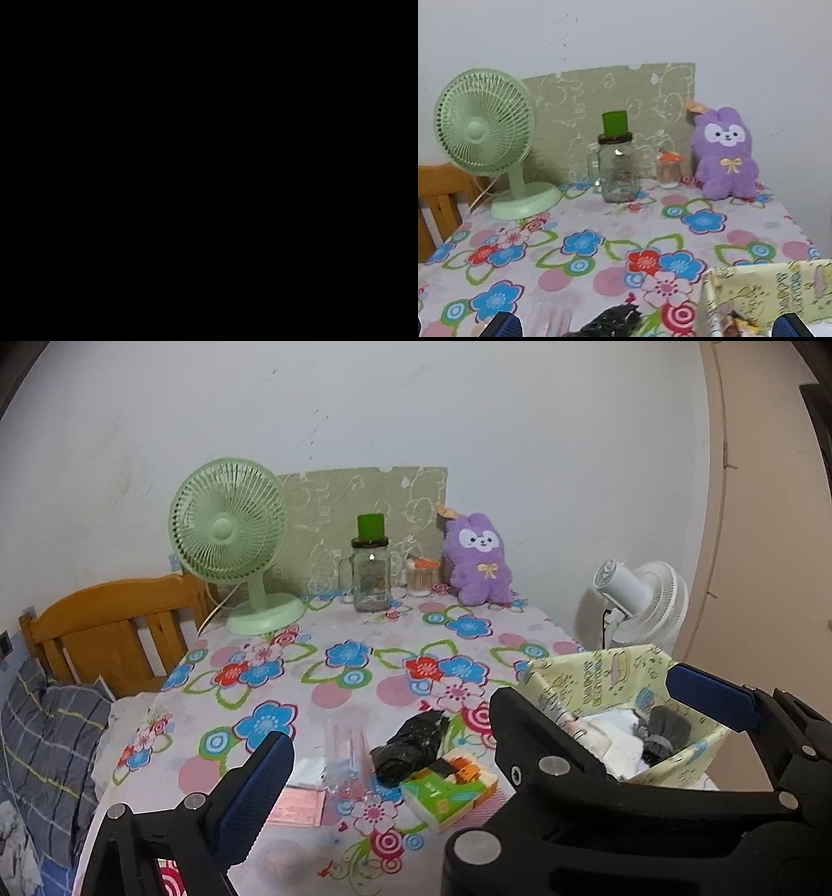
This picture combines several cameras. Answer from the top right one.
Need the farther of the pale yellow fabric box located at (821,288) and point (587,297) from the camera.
point (587,297)

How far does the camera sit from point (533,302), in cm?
approx. 36.5 cm

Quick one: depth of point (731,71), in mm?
approx. 670 mm

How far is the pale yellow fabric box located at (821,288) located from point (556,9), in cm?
approx. 73.8 cm

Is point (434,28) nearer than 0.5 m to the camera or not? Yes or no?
no

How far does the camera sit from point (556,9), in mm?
approx. 647 mm

